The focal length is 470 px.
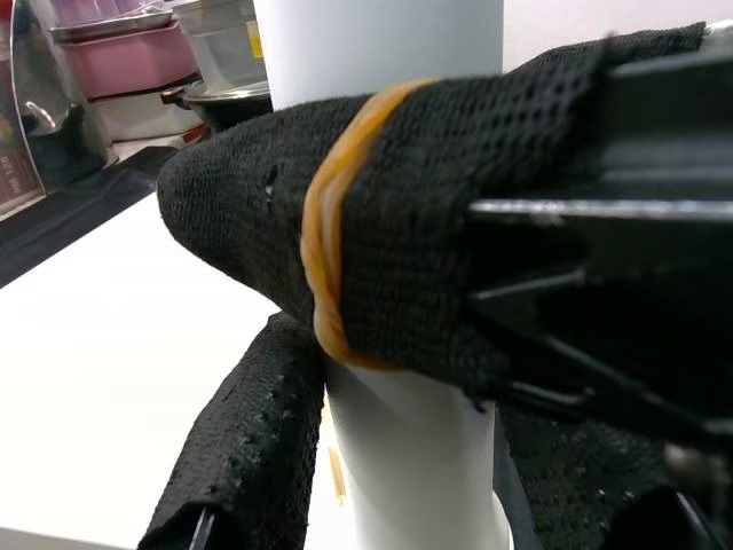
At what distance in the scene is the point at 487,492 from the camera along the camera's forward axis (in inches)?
4.15

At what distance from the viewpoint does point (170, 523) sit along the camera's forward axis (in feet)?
0.175

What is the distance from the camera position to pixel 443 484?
9.5 cm

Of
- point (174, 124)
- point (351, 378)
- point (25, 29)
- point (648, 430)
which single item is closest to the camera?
point (648, 430)

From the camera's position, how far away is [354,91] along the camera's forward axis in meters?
0.068

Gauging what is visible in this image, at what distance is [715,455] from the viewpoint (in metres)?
0.053

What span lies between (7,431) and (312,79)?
0.267 m

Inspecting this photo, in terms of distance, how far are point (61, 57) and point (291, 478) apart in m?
0.947

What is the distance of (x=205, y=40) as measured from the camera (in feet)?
2.591

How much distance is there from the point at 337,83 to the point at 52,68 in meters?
0.895

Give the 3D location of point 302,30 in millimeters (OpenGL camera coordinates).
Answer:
(-10, 36, -68)

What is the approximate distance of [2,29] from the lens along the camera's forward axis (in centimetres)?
66.8

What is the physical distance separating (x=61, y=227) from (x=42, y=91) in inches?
11.85

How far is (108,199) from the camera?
0.634 metres

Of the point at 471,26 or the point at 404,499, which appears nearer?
the point at 471,26

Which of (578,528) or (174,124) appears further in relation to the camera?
(174,124)

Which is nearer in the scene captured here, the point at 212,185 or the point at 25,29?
the point at 212,185

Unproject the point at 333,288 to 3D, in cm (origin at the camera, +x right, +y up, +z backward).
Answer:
(-0.5, -0.2, -5.9)

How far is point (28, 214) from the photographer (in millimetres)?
628

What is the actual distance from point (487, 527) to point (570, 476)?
0.181ft

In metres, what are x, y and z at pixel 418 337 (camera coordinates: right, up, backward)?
(0.006, -0.008, -0.057)

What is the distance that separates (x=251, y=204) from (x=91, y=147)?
90.5cm

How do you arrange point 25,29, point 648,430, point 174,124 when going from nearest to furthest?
point 648,430, point 25,29, point 174,124
